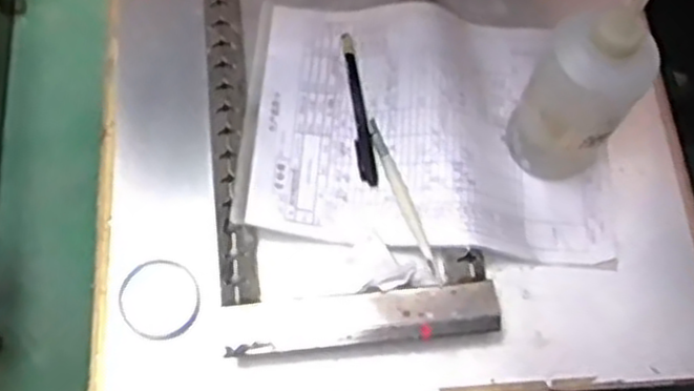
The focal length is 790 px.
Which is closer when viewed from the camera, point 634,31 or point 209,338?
point 634,31

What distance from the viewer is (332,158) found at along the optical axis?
0.629 m

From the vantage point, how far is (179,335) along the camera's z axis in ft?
1.876

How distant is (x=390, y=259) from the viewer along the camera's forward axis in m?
0.590

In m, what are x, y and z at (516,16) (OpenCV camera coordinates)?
(0.150, -0.159, 0.707)

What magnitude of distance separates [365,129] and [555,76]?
165 mm

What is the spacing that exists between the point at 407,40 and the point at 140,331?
313 mm

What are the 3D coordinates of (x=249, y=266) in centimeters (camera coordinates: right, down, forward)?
(-7.1, 5.2, 58.0)

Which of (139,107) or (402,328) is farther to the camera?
(139,107)

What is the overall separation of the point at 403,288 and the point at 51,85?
82.0 cm

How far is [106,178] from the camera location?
2.030 feet

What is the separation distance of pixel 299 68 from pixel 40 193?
63.9 cm

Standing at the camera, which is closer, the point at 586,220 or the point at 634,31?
the point at 634,31

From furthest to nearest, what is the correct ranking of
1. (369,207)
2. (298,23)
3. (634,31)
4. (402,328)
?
(298,23)
(369,207)
(402,328)
(634,31)

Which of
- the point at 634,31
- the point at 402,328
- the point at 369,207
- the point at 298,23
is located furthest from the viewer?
the point at 298,23

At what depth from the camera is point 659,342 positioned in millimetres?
597

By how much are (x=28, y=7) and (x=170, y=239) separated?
0.811 m

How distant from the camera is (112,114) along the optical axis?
639 mm

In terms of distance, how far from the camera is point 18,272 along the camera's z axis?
43.51 inches

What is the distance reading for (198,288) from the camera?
578 millimetres

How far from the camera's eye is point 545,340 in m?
0.592

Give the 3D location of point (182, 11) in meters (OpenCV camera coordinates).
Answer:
(-0.142, -0.159, 0.680)

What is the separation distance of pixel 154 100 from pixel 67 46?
2.099 ft
